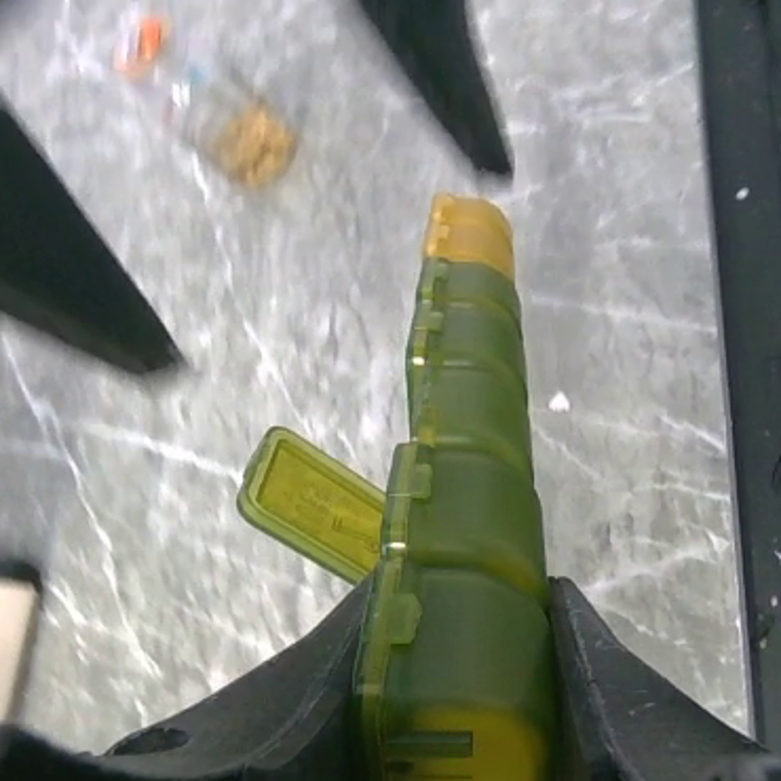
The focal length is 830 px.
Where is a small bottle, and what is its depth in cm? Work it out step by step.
Pixel: (207, 102)
Edge pixels: (177, 134), (233, 73)
Size in pixels = sqrt((233 - 177)^2 + (134 - 73)^2) = 83 px
Real size: about 4.5 cm
Depth = focal length * real size / size in pixels = 830 * 4.5 / 83 = 45.0 cm
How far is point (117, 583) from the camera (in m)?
0.461
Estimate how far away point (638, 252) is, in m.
0.377
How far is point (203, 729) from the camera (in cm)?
7.9
